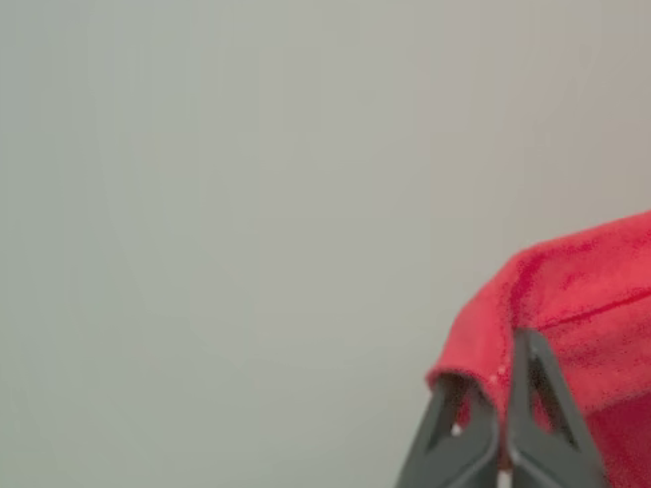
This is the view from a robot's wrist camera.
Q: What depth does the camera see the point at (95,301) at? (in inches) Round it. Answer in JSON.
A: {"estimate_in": 13}
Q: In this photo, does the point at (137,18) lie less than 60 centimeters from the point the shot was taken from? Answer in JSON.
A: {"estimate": true}
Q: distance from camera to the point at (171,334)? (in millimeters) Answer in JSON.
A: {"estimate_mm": 342}
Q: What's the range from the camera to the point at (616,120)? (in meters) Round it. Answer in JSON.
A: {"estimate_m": 0.29}
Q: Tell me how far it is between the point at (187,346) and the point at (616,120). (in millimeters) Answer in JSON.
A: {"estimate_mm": 233}
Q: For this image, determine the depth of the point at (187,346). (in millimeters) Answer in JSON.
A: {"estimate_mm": 346}
